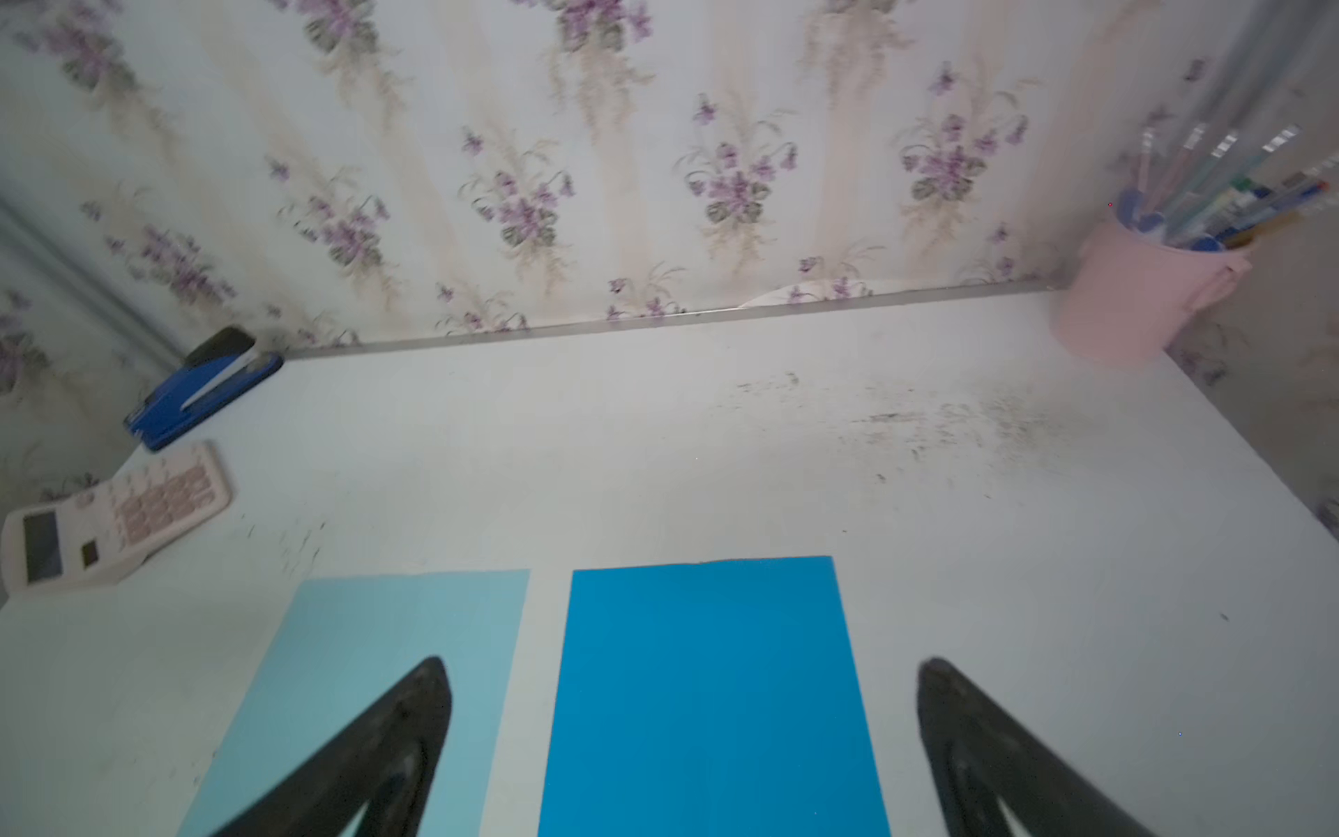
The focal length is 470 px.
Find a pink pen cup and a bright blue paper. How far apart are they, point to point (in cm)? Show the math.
Pink pen cup: pixel (1141, 286), depth ≈ 41.5 cm
Bright blue paper: pixel (708, 716), depth ≈ 31.6 cm
Offset across the image ≈ 48.9 cm
Depth offset = 41.5 - 31.6 = 9.9 cm
Distance = √(offset across the image² + depth offset²) = √(48.9² + 9.9²) = 49.9 cm
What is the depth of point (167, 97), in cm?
44.7
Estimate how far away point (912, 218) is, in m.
0.552
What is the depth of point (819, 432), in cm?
44.7
